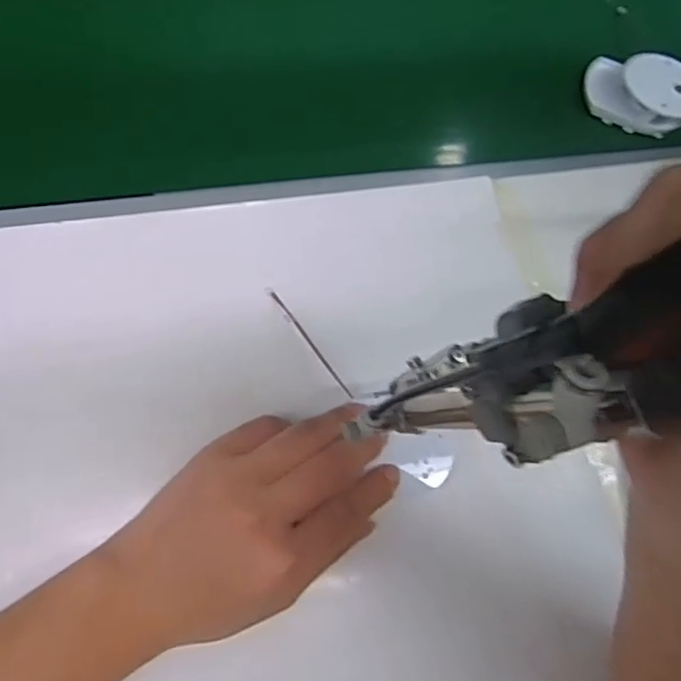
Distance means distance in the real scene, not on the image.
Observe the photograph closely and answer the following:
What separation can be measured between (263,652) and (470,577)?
12.7 cm

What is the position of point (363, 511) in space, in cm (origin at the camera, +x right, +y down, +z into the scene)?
(0.5, 8.0, 33.1)

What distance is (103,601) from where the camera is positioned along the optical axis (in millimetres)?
301

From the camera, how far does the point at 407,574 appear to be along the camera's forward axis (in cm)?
39.4

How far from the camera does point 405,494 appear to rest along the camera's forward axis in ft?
1.288

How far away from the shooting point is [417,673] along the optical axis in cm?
39.1

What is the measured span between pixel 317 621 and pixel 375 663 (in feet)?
0.124

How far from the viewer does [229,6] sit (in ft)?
1.658

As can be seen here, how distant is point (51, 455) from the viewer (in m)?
0.383

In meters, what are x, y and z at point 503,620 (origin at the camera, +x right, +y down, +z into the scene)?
(0.080, 0.145, 0.387)

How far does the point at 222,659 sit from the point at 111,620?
95 millimetres

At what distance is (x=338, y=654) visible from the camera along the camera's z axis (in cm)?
38.9

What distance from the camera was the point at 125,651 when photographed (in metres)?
0.301

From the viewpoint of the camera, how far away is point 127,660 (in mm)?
302

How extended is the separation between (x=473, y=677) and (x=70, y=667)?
8.60 inches

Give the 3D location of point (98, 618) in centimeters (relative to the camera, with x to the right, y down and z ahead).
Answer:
(-12.2, 12.9, 29.9)
